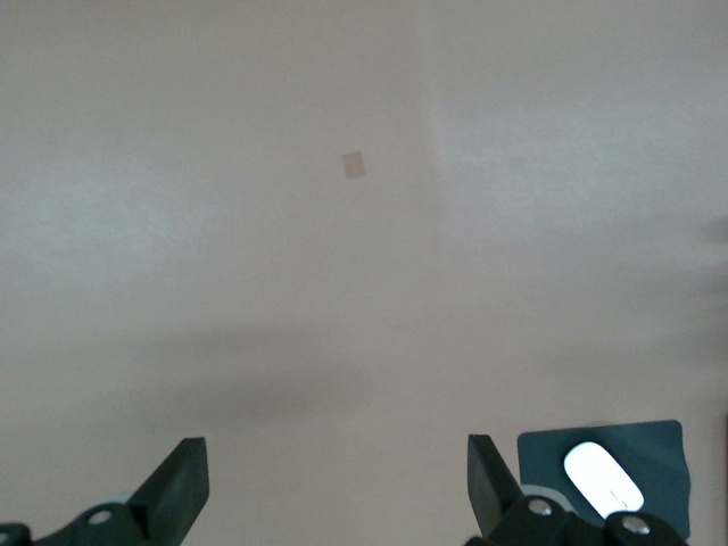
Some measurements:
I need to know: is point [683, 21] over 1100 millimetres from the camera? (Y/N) N
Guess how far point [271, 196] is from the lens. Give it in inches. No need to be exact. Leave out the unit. 21
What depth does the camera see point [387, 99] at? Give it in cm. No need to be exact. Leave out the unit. 53
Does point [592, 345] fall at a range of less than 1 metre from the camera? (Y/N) Y
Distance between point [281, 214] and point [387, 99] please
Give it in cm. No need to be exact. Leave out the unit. 19
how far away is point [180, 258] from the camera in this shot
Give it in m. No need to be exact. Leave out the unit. 0.55
